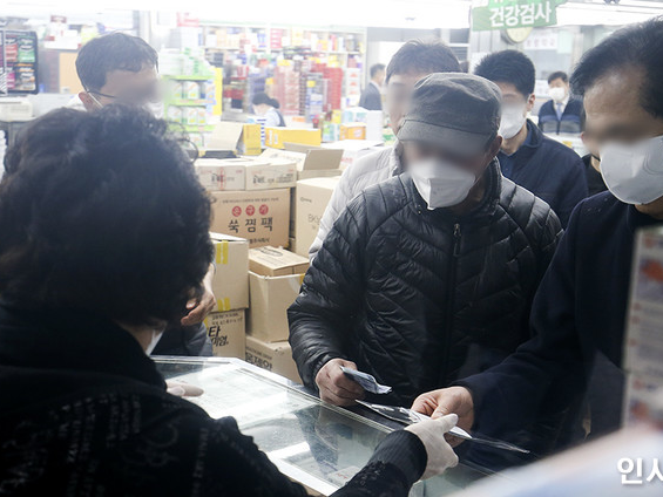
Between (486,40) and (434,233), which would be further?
(486,40)

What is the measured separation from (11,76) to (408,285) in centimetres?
516

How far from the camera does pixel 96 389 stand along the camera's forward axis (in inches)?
39.3

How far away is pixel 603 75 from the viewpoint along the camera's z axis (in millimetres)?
1604

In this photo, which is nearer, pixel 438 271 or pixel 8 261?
pixel 8 261

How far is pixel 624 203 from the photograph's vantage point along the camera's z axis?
169cm

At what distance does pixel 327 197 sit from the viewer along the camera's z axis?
4.37 m

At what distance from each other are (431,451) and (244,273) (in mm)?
2650

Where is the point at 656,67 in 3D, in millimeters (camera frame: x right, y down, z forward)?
(658, -367, 1539)

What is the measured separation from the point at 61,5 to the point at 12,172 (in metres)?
7.56

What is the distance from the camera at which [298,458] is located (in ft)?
5.43

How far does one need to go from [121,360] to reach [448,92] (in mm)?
1276

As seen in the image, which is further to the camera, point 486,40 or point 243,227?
point 486,40

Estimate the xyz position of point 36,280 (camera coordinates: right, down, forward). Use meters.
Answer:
(-0.41, 0.05, 1.07)

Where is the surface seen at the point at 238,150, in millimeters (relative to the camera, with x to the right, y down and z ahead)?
(-855, -904, 7033)

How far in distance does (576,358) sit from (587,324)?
0.40ft

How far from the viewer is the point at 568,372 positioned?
5.83 ft

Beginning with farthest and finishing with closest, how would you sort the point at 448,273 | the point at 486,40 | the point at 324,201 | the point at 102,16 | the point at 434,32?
the point at 434,32 > the point at 102,16 > the point at 486,40 > the point at 324,201 > the point at 448,273

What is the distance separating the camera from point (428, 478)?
1.55 metres

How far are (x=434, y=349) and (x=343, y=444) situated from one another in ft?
1.34

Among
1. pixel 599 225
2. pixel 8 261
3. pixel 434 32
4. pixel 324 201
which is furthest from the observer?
pixel 434 32

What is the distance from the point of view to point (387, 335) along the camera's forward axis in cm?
204

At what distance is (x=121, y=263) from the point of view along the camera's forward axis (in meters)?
1.08
